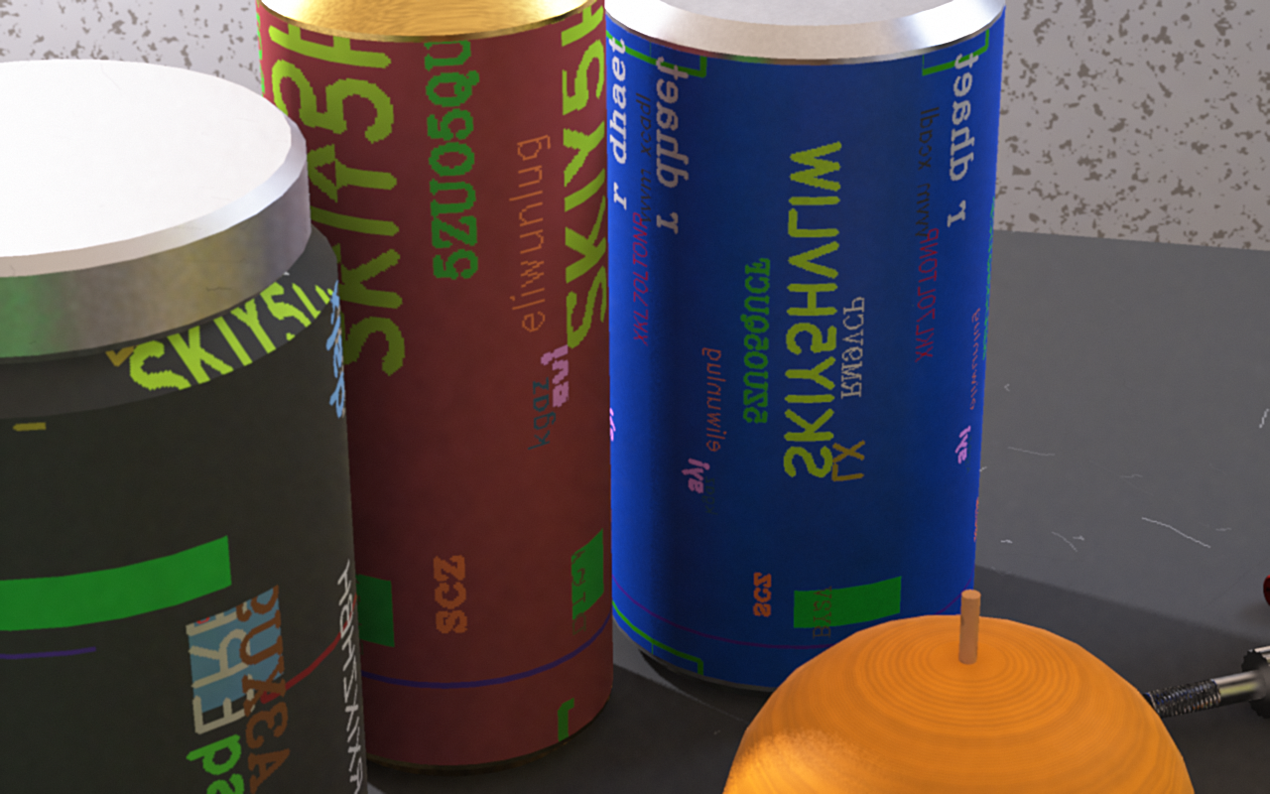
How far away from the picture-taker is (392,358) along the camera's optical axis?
0.426m

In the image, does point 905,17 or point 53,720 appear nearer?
point 53,720

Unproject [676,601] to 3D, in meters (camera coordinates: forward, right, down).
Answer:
(0.479, 0.007, 0.035)

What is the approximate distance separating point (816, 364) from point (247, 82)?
47.8 cm

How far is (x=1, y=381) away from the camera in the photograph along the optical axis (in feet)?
1.166

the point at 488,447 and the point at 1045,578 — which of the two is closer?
the point at 488,447

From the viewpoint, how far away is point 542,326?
429 millimetres

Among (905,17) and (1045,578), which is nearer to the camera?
(905,17)

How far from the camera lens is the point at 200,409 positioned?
0.364m

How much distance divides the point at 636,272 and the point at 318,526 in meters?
0.090

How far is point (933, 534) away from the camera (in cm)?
47.5

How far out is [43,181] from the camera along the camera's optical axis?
0.372 metres

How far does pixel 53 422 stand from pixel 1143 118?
53.7 cm

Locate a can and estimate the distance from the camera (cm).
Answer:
(796, 321), 44.7 cm

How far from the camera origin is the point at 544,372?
0.432 metres

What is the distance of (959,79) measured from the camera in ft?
1.444

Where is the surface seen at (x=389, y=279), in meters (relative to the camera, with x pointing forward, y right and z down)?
(0.420, -0.037, -0.018)

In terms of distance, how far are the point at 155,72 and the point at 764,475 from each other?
0.121 m
